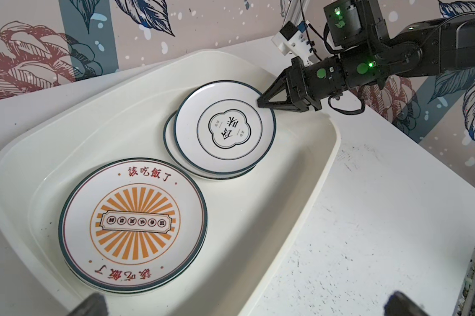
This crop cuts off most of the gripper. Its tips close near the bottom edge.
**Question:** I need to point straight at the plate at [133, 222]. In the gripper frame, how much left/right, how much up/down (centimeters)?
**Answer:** 14.4 centimeters left, then 16.8 centimeters down.

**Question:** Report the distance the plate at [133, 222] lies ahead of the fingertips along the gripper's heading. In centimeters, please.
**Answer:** Around 23.3 centimeters.

